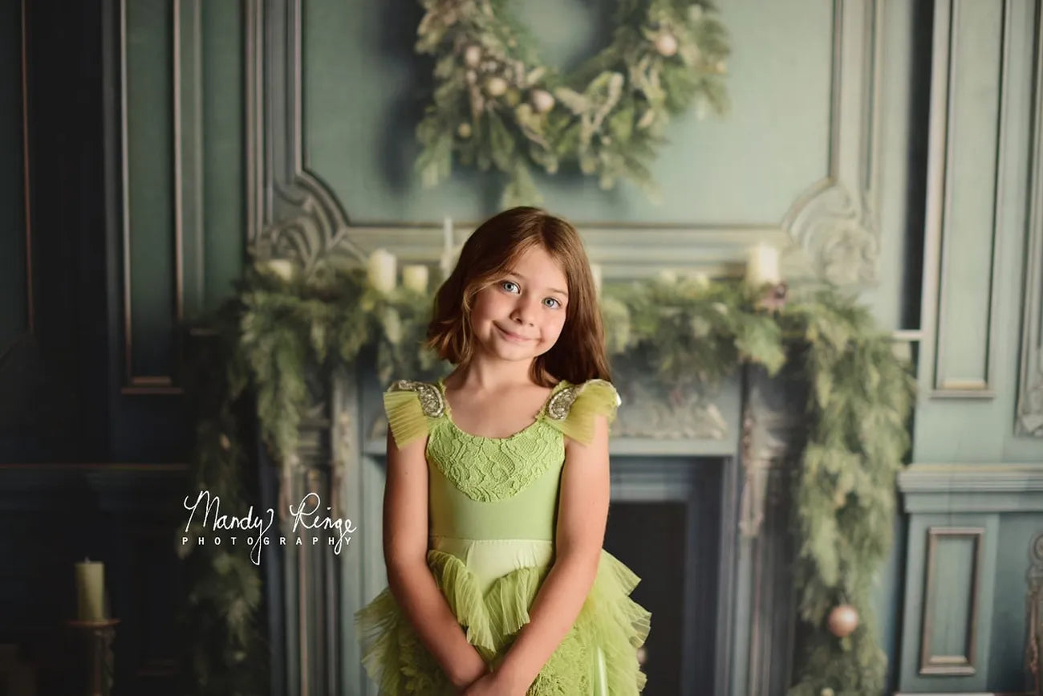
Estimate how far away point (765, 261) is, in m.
2.22
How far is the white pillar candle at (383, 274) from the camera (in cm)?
217.6
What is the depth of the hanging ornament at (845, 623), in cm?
225.6
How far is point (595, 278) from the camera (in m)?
2.19
